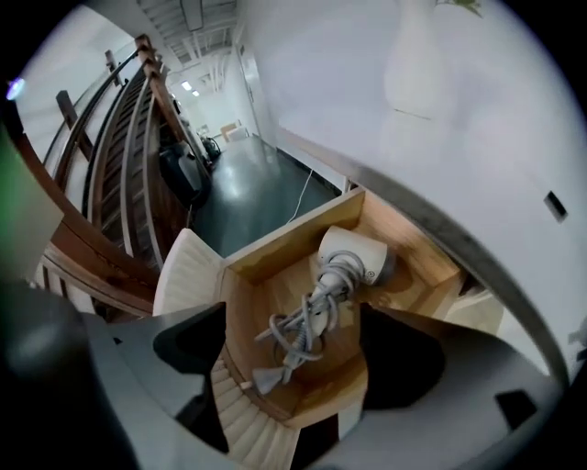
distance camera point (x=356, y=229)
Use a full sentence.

Looking through the camera, point (x=356, y=229) is about 11.1 in away.

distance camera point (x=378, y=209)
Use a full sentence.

Looking through the camera, point (x=378, y=209) is about 8.5 in away.

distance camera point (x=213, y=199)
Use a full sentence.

Looking through the camera, point (x=213, y=199) is about 57.9 in away.

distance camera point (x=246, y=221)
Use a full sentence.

Looking through the camera, point (x=246, y=221) is about 44.4 in away.

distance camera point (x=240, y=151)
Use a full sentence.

Looking through the camera, point (x=240, y=151) is about 97.8 in away.

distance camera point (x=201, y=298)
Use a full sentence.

Looking through the camera, point (x=201, y=298) is about 5.5 in away.

